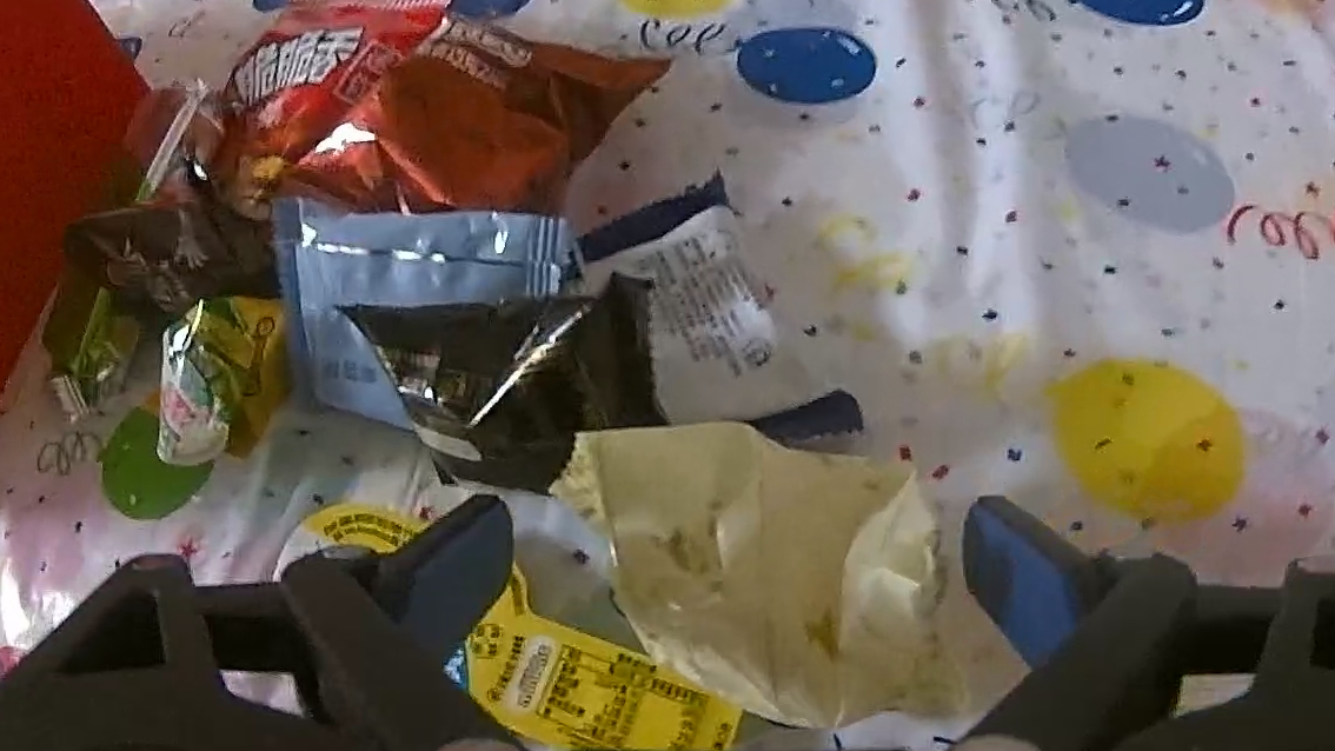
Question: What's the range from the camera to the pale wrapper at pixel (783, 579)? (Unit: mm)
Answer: roughly 125 mm

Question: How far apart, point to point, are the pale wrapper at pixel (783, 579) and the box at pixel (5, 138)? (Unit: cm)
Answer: roughly 31.6 cm

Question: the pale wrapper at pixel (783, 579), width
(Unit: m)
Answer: roughly 0.048 m

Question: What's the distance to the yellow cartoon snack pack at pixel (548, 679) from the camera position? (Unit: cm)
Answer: roughly 16.4 cm

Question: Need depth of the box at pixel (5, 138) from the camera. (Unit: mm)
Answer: roughly 234 mm

